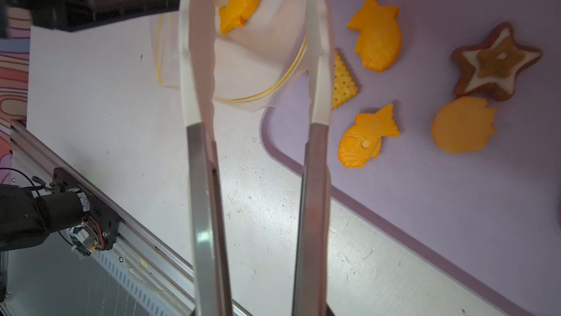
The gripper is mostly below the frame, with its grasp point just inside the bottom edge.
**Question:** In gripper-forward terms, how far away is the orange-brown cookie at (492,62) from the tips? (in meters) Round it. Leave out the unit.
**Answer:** 0.13

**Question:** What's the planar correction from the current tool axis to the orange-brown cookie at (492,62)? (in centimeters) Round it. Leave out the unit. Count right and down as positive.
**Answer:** 17, -8

